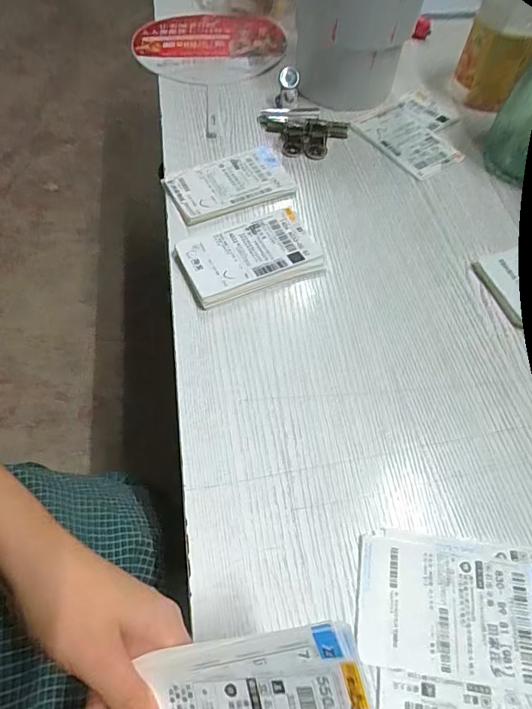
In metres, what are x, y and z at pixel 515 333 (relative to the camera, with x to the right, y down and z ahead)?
(0.236, -0.020, 0.406)

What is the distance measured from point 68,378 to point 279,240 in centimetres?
85.2

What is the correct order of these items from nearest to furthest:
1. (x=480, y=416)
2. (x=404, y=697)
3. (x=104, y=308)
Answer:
1. (x=404, y=697)
2. (x=480, y=416)
3. (x=104, y=308)

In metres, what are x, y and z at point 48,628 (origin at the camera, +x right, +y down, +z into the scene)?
(-0.108, 0.136, 0.213)

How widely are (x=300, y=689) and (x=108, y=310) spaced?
114.7 centimetres

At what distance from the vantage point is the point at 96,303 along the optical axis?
4.002 ft

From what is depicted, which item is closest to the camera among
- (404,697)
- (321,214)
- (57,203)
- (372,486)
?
(404,697)

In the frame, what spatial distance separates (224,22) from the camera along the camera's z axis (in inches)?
27.10

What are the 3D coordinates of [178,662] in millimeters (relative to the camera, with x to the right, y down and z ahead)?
(-44, 155, 215)

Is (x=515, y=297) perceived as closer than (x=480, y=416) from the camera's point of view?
No

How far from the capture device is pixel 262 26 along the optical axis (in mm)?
671

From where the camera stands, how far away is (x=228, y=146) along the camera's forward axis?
21.38 inches

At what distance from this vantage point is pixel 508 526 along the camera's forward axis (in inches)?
12.43

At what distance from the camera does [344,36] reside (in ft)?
1.689

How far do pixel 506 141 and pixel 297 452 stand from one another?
46.7 cm

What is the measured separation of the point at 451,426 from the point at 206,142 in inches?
17.23

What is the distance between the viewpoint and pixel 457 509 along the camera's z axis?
322 millimetres

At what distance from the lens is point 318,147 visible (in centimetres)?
53.6

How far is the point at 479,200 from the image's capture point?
502mm

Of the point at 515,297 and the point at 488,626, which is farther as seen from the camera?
the point at 515,297

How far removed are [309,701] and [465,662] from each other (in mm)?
140

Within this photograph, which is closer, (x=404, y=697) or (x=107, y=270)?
(x=404, y=697)

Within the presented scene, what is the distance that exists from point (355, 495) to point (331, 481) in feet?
0.065
